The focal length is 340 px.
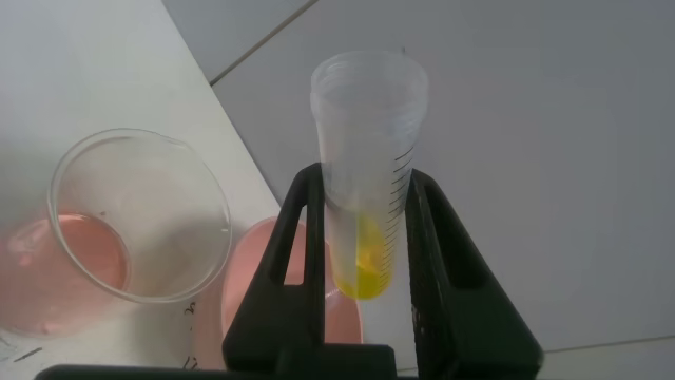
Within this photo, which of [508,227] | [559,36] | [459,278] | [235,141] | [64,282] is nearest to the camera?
[459,278]

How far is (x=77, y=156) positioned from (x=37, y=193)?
0.035m

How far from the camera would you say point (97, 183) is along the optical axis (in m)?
0.226

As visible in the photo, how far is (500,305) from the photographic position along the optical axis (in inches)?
2.90

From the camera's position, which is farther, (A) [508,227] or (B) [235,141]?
(B) [235,141]

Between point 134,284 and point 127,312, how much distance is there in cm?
1.7

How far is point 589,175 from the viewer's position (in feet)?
0.898

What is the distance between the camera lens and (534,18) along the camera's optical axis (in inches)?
9.82

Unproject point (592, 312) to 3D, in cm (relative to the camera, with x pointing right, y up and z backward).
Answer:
(23.6, -10.9, -31.0)

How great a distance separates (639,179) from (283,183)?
313 millimetres

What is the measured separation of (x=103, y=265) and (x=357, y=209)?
180 mm

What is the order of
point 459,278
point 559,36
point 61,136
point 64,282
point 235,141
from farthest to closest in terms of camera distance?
point 235,141 → point 559,36 → point 61,136 → point 64,282 → point 459,278

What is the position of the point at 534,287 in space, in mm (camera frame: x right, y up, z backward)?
(188, -88, -321)

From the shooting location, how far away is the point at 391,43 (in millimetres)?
289

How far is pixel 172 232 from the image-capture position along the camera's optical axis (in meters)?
0.261

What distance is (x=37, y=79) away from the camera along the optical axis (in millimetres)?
223

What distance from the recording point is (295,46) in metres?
0.318

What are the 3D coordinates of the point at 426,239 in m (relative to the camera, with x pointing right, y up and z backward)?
(0.025, -0.012, -0.092)

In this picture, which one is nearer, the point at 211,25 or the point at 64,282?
the point at 64,282

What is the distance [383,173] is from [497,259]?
266 millimetres

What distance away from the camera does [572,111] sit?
262mm

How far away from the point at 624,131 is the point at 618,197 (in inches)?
2.12

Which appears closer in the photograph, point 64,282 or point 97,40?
point 64,282
